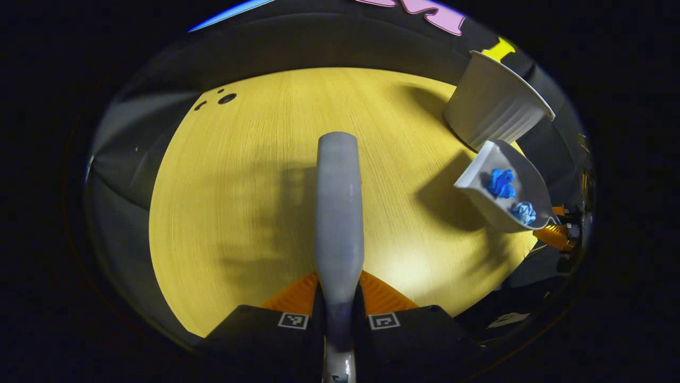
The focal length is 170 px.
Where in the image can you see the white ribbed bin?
(492, 109)

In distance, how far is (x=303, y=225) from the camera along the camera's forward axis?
182 mm

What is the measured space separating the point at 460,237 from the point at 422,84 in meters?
0.414

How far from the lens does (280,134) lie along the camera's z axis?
0.738 ft

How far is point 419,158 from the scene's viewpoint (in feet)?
0.743

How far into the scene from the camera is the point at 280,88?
10.44 inches

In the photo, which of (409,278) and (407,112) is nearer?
(409,278)

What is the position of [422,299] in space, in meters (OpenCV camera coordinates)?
(0.105, 0.150, 0.157)

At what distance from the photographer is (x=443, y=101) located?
29.0 centimetres

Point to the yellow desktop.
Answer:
(239, 186)

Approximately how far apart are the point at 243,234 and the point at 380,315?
0.577ft

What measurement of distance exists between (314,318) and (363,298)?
0.035m

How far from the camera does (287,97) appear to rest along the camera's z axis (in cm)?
25.6

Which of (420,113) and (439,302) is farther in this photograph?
(420,113)

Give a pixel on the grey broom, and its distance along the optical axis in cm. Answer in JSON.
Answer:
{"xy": [338, 213], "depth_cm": 10.7}

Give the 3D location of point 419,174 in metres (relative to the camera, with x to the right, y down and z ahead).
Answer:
(0.112, -0.032, 0.217)

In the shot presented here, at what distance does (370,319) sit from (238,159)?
0.251 meters

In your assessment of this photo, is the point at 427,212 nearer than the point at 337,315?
No

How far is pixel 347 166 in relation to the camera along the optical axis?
0.118 metres

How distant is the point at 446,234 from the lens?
0.189 metres

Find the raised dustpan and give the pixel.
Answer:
[486,197]
